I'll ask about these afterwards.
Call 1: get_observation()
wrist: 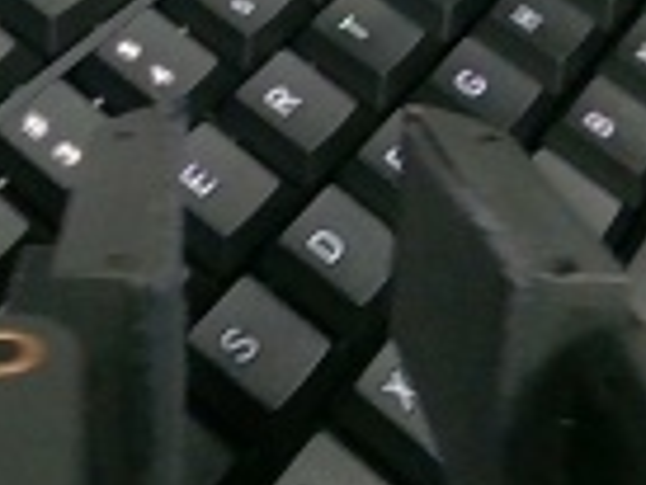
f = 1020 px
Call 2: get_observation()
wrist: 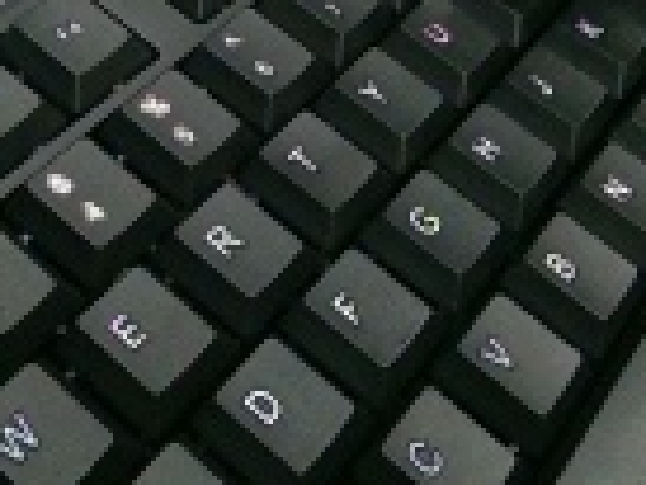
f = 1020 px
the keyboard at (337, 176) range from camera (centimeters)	14.9
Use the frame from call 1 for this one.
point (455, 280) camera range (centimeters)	8.8
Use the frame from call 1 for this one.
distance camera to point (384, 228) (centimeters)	14.1
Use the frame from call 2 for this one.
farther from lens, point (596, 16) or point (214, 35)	point (596, 16)
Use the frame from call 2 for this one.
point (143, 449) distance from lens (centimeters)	12.6
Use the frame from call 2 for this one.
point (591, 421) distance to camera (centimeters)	14.3
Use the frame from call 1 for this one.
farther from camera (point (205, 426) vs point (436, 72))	point (436, 72)
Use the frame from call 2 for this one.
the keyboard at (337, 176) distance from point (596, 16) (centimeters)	6.5
